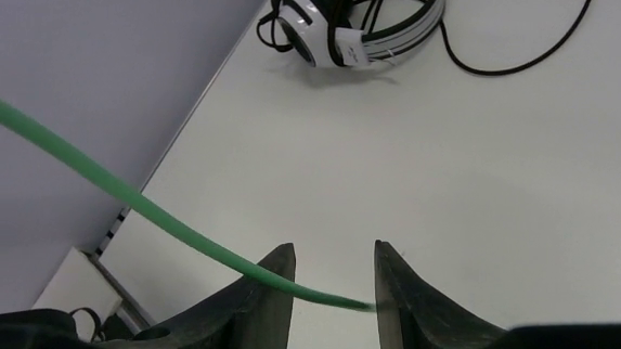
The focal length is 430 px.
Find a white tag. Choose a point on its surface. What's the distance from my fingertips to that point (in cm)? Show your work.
Where the fingertips would meet: pixel (333, 254), depth ≈ 14.9 cm
White tag: pixel (348, 38), depth ≈ 42.9 cm
Forward = object depth - fingertip depth = 42.9 - 14.9 = 28.0 cm
Right of the fingertips ≈ 0.5 cm
Down from the fingertips ≈ -18.0 cm
Total distance = √(forward² + right² + down²) = √(28.0² + 0.5² + (-18.0)²) = 33.3 cm
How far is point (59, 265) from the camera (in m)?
0.633
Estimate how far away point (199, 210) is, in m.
0.527
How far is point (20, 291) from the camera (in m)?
0.606
